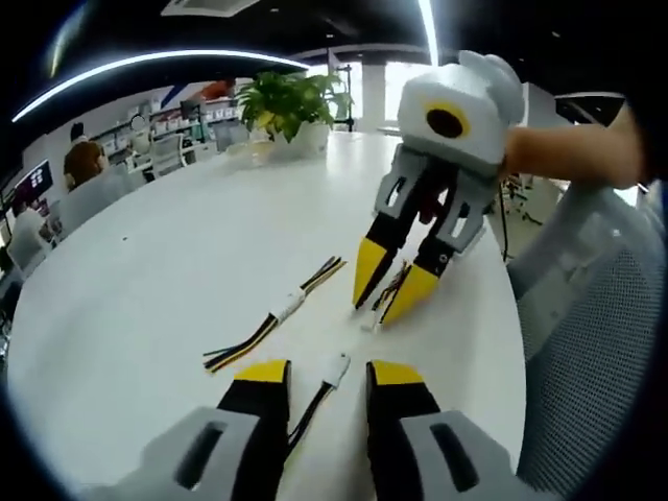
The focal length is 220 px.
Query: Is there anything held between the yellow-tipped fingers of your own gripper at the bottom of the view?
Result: No, your fingers are open and not gripping anything, though a wire with a white connector lies between them.
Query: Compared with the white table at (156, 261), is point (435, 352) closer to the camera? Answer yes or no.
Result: Yes
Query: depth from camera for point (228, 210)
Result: About 342 millimeters
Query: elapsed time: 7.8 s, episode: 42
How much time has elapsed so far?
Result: 7.8 seconds
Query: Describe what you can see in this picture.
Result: Two grippers with yellow tips are over a white table with short bundles of wire on it, with a potted plant and people at the far side of the room.
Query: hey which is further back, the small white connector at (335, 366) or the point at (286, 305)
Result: The point at (286, 305)
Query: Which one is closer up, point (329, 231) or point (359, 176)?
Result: Point (329, 231)
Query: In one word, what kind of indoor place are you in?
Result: Office
